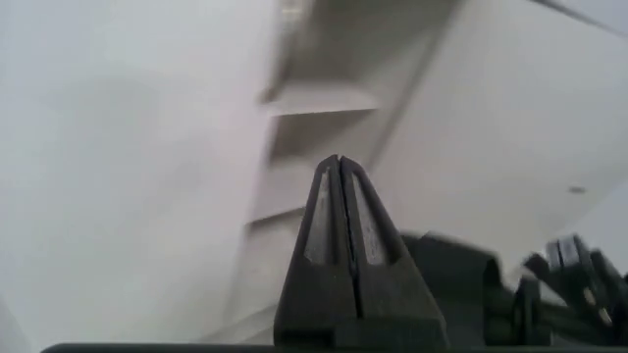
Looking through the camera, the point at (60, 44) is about 16.0 centimeters away.
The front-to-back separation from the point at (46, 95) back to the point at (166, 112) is 4.7 centimeters.
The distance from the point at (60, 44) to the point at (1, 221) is 10.9 centimeters.
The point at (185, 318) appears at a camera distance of 34.5 centimeters.
